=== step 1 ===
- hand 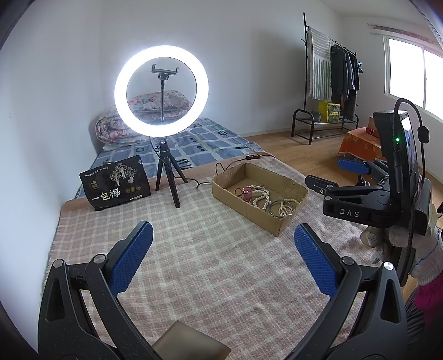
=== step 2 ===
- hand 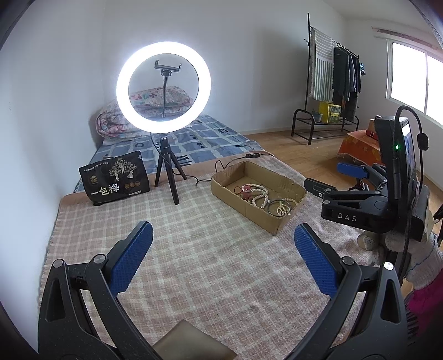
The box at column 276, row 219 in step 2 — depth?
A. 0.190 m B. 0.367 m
B
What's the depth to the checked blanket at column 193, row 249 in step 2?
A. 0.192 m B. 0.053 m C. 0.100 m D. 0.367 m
D
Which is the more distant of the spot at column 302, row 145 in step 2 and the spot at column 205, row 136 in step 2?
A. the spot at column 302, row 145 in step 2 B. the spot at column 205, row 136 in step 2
A
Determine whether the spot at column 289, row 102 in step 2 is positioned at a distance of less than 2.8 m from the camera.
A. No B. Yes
B
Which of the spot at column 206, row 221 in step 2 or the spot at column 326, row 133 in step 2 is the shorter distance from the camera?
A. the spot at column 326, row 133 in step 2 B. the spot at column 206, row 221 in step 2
B
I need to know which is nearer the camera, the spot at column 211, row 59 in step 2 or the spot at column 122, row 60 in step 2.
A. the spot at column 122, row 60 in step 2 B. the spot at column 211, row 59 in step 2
A
